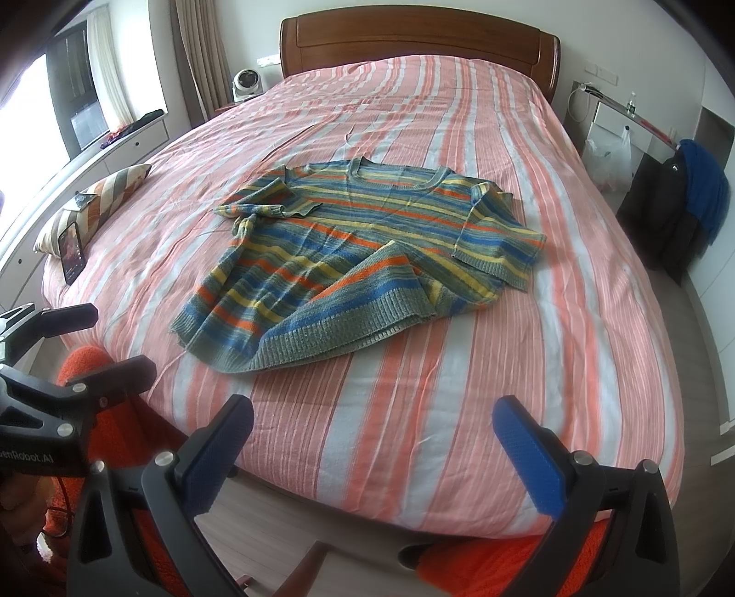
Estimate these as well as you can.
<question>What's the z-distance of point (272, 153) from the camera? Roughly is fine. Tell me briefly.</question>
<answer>0.54 meters.</answer>
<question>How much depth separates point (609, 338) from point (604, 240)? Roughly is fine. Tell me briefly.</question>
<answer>Close to 0.10 meters.</answer>
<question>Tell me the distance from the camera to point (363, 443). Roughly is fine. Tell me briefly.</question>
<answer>Around 0.22 meters.</answer>
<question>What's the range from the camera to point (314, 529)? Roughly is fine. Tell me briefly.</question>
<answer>About 0.55 meters from the camera.</answer>
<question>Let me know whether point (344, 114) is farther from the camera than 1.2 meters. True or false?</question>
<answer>False.</answer>
